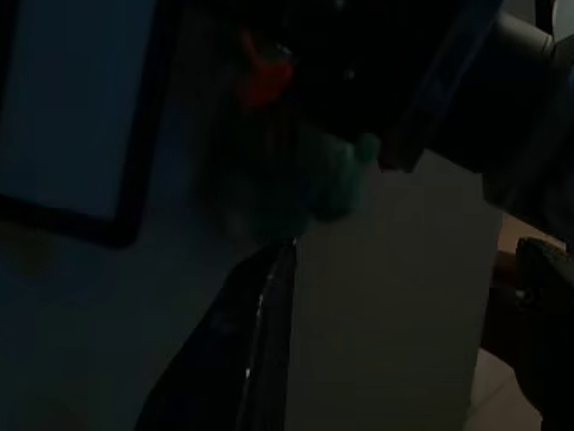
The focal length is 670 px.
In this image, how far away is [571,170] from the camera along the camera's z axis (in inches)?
6.68

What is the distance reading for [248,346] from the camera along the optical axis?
8.1cm

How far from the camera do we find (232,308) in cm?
8.7

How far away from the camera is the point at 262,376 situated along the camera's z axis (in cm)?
8.0

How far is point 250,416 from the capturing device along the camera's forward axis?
74 millimetres

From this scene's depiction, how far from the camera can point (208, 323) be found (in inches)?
3.36
